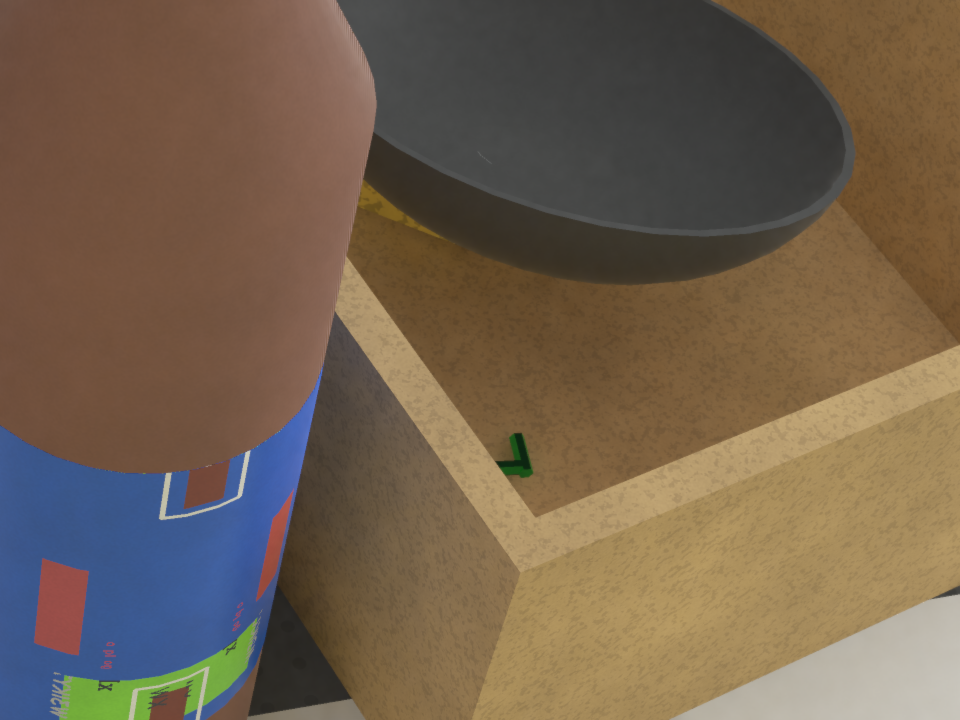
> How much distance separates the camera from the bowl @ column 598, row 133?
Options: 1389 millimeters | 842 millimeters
842 millimeters
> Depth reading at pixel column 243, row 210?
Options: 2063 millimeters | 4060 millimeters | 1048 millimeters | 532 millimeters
532 millimeters
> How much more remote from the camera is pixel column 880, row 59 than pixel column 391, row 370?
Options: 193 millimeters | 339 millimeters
193 millimeters
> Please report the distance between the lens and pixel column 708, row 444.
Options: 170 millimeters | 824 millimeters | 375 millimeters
824 millimeters
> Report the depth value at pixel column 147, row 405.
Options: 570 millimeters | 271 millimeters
570 millimeters
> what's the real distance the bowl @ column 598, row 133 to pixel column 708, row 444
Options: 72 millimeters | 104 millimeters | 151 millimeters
104 millimeters
